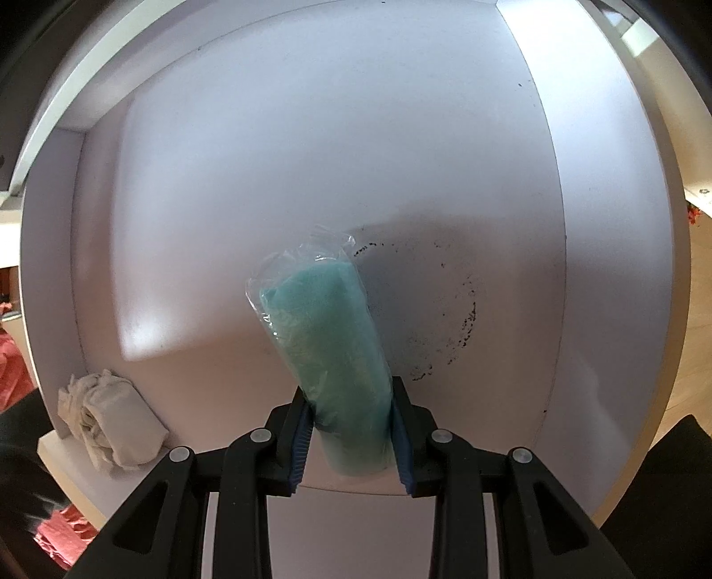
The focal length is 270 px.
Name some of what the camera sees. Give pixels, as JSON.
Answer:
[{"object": "crumpled white cloth", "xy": [111, 423]}, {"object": "ring", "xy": [445, 321]}]

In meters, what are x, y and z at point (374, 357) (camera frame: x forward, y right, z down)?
(0.098, 0.008, 0.018)

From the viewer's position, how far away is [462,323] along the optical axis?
4.99 inches

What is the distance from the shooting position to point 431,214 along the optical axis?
0.12 metres

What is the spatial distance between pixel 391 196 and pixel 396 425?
3.92 inches

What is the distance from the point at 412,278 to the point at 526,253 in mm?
61

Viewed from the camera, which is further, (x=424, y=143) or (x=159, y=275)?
(x=159, y=275)

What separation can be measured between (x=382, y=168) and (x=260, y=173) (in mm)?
66

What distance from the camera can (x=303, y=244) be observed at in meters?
0.13

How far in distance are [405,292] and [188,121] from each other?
184mm

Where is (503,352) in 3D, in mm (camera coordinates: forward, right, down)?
(125, 78, 24)

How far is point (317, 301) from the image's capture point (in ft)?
0.29

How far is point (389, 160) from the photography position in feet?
0.39

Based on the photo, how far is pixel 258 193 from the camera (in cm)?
13.4

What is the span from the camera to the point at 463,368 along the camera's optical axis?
131 mm

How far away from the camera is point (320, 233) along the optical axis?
132 mm

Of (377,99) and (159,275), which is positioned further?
(159,275)
